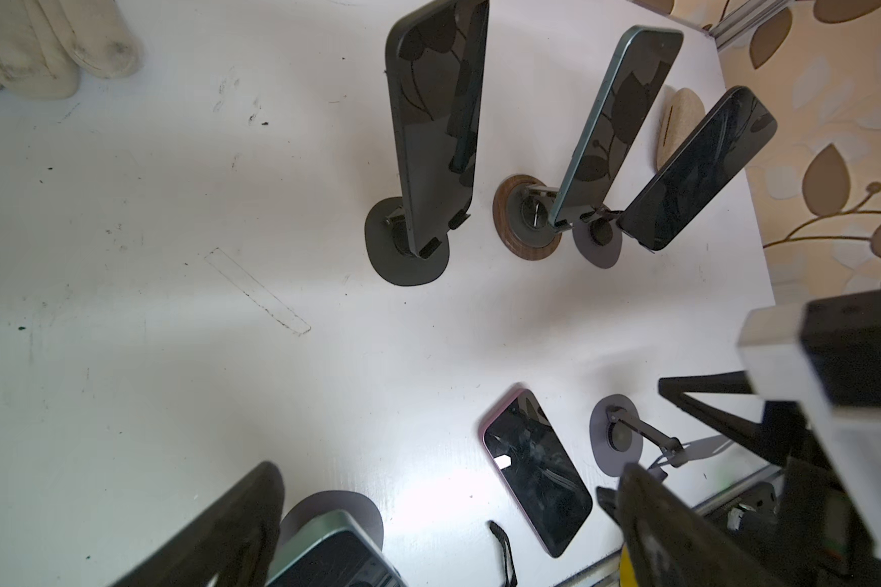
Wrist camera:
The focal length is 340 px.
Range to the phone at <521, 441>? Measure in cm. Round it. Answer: about 33 cm
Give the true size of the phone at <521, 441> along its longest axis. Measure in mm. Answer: about 145 mm
